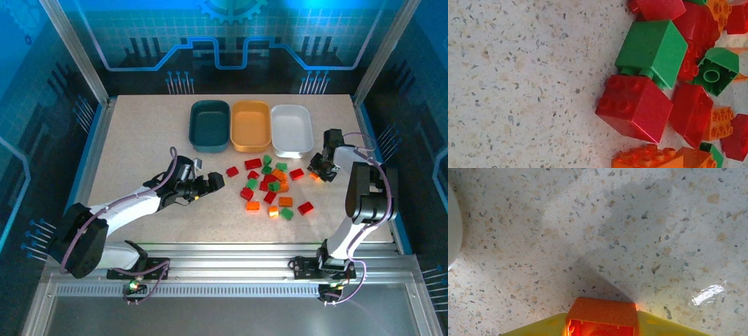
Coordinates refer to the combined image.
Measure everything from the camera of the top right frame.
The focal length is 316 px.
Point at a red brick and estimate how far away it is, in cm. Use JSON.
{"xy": [635, 106], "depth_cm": 19.7}
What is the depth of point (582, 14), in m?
0.202
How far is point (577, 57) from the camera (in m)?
0.201
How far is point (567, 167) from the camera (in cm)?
20.2
